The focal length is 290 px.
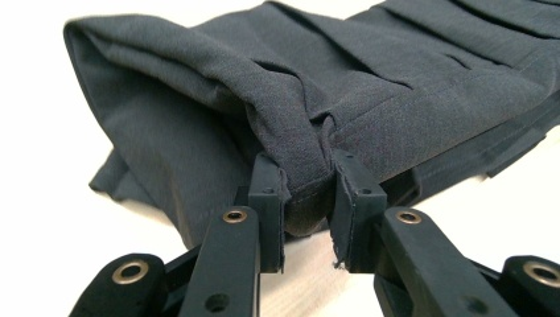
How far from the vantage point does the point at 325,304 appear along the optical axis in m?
0.168

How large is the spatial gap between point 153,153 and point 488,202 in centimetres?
23.9

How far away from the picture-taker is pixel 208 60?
11.3 cm

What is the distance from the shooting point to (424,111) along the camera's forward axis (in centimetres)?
14.5

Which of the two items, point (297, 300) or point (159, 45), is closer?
point (159, 45)

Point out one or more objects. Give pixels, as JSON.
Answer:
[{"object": "cloth", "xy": [370, 93]}]

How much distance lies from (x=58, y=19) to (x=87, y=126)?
0.140 metres

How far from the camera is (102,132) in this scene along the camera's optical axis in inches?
7.88

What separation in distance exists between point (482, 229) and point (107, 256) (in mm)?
245

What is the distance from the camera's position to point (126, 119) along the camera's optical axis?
0.180m

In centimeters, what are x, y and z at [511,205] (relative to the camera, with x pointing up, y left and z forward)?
(-3.5, -17.5, 21.5)

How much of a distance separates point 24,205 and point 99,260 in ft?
0.199

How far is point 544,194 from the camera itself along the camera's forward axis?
0.723ft

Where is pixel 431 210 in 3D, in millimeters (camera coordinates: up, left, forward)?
(-38, -110, 209)

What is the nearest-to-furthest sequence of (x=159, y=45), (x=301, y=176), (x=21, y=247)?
(x=301, y=176)
(x=159, y=45)
(x=21, y=247)

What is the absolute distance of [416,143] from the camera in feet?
0.463

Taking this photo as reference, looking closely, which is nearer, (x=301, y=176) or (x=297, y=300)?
(x=301, y=176)

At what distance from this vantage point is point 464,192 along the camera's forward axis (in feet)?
0.715
